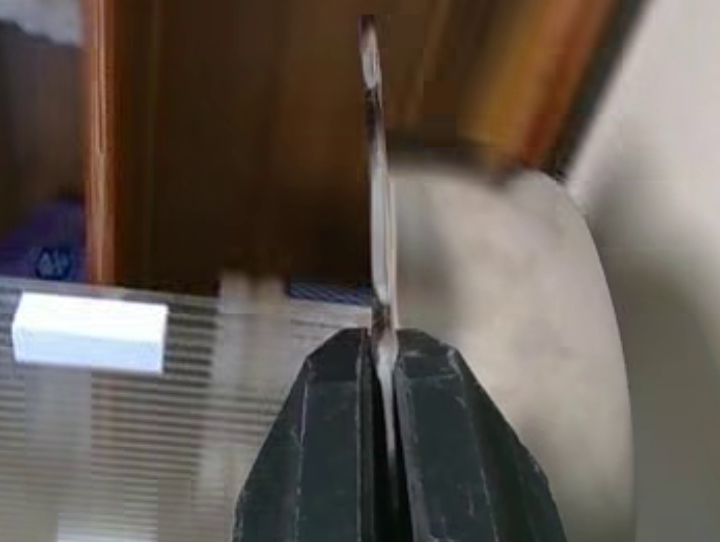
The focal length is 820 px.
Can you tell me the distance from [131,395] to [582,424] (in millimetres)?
327

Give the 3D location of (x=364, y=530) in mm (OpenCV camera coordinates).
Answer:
(0, 24, 74)

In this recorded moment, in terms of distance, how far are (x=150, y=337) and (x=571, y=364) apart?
0.289 m

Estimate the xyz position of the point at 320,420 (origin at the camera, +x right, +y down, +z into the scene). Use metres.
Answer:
(-0.004, 0.016, 0.086)

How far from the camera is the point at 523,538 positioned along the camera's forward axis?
0.074 m

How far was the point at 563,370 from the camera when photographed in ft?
0.453

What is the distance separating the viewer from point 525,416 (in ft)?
0.442

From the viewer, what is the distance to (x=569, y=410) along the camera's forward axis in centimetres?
13.7

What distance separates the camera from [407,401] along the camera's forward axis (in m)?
0.088

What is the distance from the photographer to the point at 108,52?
33.6cm

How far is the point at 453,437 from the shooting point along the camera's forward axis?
0.273 feet

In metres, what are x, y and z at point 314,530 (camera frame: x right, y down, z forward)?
(-0.004, 0.023, 0.073)

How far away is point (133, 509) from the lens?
493 millimetres

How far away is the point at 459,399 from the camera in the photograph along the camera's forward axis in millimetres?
88

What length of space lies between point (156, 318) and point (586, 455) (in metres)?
0.282
